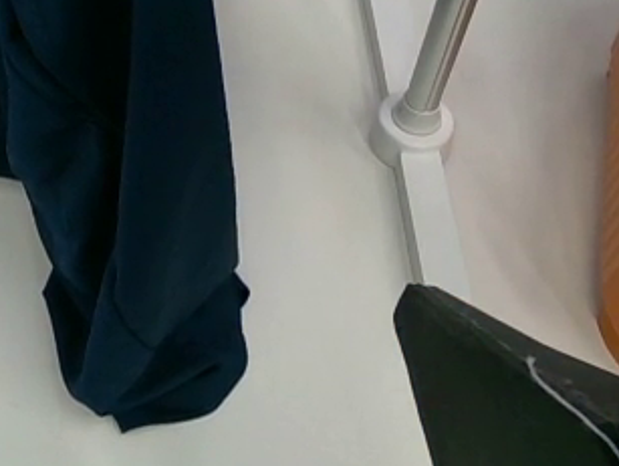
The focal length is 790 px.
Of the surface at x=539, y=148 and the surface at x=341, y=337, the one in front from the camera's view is the surface at x=341, y=337.
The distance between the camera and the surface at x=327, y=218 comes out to 55 cm.
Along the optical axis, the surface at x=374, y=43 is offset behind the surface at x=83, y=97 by 38 cm.
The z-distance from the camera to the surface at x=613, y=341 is 52 cm.
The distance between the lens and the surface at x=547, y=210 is 59 cm.
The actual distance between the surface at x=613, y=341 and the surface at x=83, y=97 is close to 39 cm.
